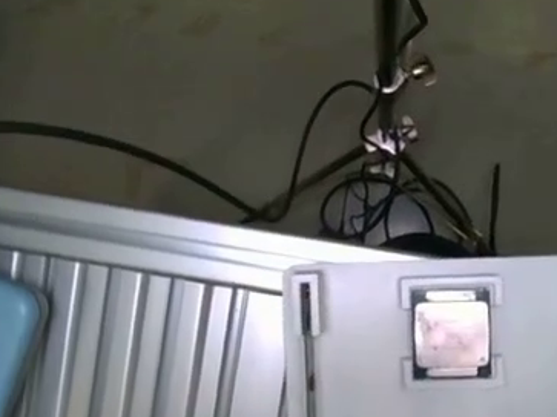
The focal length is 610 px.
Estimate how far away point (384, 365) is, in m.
0.361
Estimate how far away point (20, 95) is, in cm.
124.1
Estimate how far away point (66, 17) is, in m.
1.241
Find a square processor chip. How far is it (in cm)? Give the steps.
Position in the image: (451, 318)
Edges: (450, 291), (452, 378)
Span in the image = √((452 − 450)² + (378 − 291)²) = 87 px
Real span ≈ 5.0 cm
Depth = focal length × real span ÷ span in the image = 610 × 5.0 ÷ 87 = 35.1 cm
